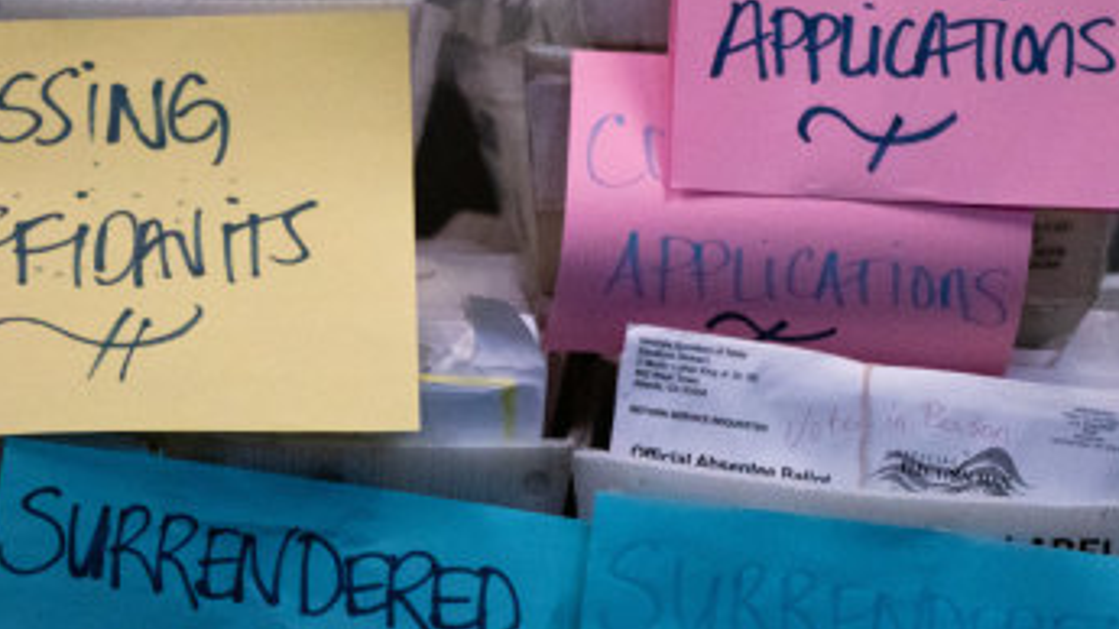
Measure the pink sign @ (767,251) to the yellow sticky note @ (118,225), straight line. 296 millimeters.
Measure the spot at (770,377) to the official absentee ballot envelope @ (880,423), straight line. 55 millimeters.
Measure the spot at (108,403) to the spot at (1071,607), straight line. 441 millimeters.
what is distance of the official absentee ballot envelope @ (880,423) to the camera 1176 millimeters.
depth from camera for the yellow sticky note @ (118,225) 1168 millimeters.
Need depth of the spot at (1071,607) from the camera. 1164 millimeters.
